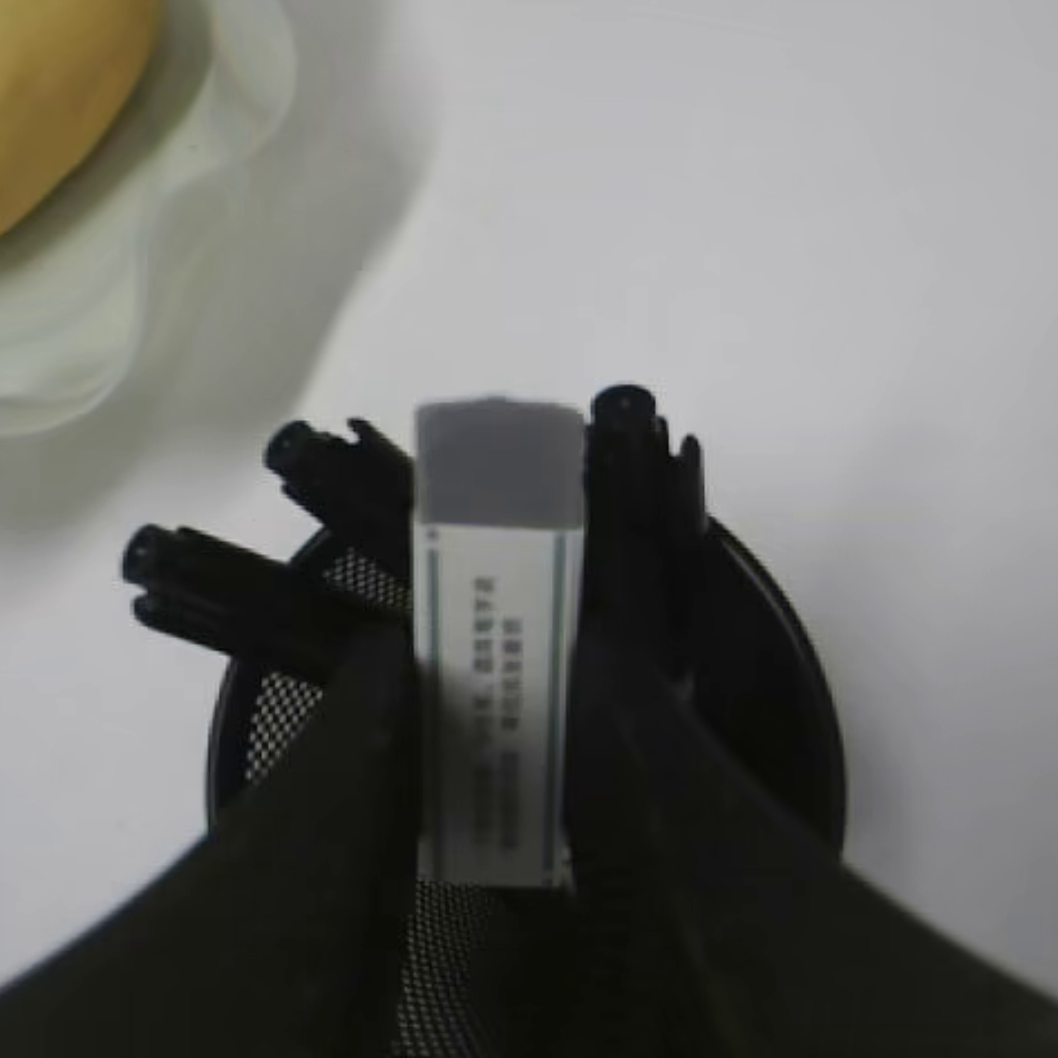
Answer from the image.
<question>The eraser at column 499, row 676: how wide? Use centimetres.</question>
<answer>1.5 centimetres</answer>
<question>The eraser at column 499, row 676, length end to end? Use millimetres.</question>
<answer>51 millimetres</answer>
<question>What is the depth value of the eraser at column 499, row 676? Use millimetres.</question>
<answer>106 millimetres</answer>
